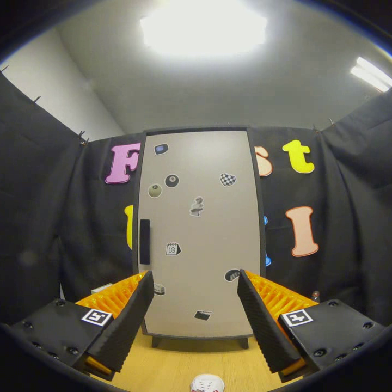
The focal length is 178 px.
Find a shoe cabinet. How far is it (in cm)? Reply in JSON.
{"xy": [199, 234], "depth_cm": 47.6}
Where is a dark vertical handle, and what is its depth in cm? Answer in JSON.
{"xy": [145, 242], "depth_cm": 46.8}
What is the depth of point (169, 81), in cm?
146.4
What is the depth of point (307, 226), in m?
0.909
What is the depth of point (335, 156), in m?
0.829
